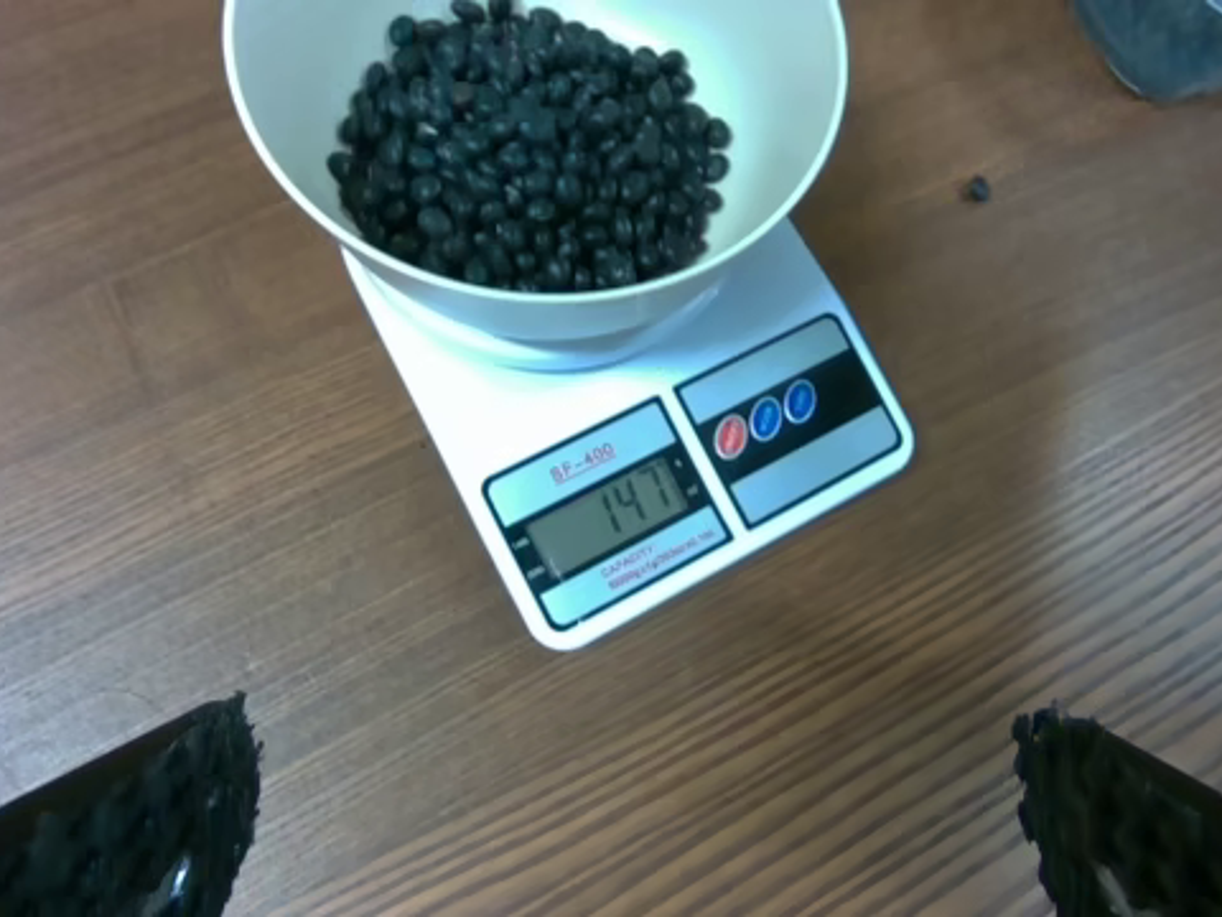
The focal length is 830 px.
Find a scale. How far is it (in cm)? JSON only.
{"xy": [647, 449], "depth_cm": 28.0}
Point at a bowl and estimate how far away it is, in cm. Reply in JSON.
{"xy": [767, 52], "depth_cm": 26.7}
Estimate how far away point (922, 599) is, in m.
0.30
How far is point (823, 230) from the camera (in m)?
0.34
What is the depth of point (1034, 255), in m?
0.34
